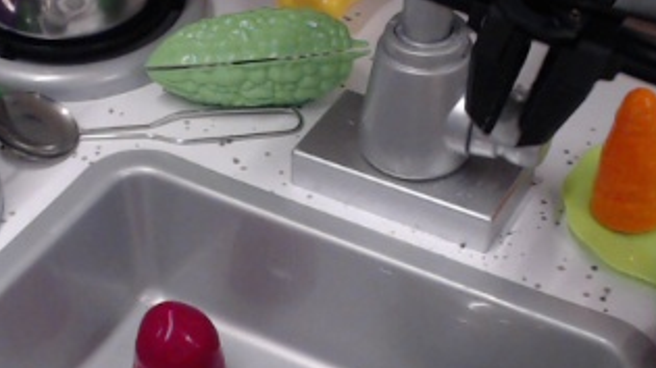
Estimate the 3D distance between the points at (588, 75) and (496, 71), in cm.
3.0
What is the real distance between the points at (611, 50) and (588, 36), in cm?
0.8
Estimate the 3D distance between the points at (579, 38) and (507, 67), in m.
0.025
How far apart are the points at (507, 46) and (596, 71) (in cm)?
2.9
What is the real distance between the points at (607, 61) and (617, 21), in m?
0.013
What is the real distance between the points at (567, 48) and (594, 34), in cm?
0.9
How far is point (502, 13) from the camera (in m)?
0.396
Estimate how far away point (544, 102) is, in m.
0.415
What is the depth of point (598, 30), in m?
0.395
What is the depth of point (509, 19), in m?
0.396
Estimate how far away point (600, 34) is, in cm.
39.5
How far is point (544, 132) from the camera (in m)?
0.426
